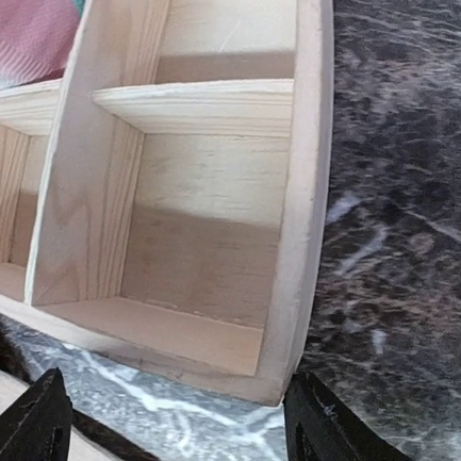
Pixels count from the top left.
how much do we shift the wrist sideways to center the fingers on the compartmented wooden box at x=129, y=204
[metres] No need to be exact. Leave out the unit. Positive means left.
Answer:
+0.02
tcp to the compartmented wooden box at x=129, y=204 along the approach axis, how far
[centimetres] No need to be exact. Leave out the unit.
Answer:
7
